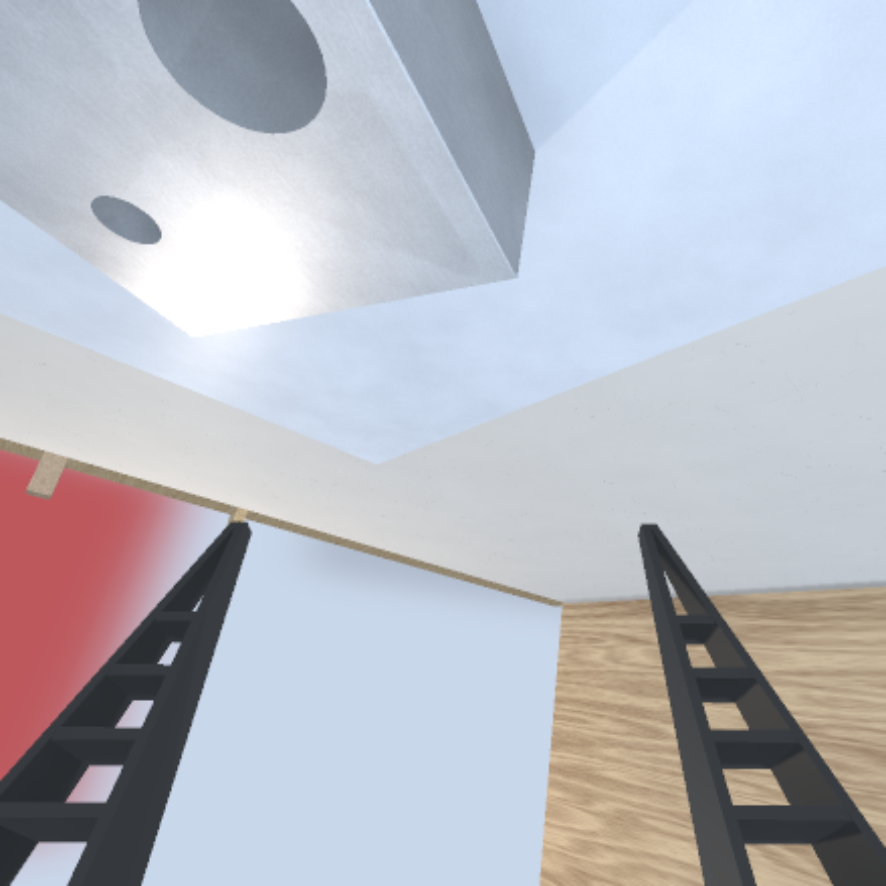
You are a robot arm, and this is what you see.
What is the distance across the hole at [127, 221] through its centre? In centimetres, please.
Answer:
1.9 cm
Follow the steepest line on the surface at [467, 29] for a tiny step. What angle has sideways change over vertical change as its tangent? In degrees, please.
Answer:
0°
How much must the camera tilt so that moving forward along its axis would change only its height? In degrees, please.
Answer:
67°
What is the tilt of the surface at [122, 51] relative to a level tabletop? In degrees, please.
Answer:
0°
